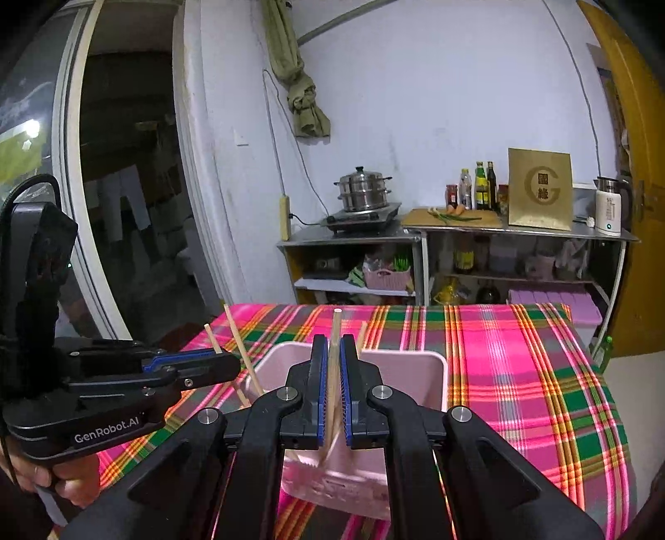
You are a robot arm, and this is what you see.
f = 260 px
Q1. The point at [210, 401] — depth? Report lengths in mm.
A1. 336 mm

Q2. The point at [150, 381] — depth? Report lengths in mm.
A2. 91 mm

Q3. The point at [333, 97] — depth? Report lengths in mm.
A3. 1310 mm

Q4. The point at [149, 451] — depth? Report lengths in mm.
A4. 234 mm

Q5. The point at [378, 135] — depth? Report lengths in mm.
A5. 1313 mm

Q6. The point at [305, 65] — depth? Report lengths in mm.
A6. 1252 mm

